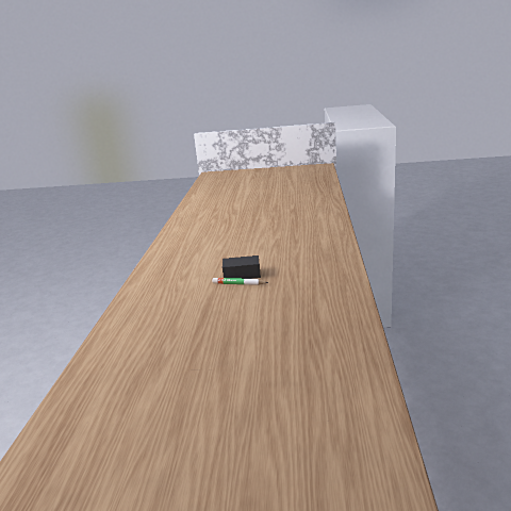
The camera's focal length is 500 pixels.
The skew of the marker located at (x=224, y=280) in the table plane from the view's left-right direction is 14 degrees.
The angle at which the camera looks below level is 23 degrees.
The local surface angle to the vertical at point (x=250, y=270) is 1 degree.
